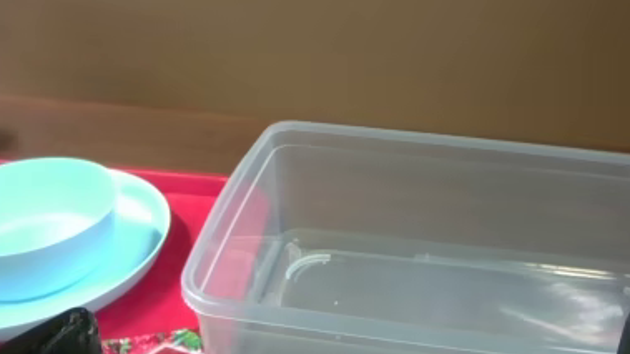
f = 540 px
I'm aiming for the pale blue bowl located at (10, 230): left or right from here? left
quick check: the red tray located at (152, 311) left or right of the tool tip left
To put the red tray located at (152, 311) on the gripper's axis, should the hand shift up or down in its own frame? down
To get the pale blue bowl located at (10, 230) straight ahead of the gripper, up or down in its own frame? down
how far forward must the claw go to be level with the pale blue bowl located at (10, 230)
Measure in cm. about 25.9 centimeters
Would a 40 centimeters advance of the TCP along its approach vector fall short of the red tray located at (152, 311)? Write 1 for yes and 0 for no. 0
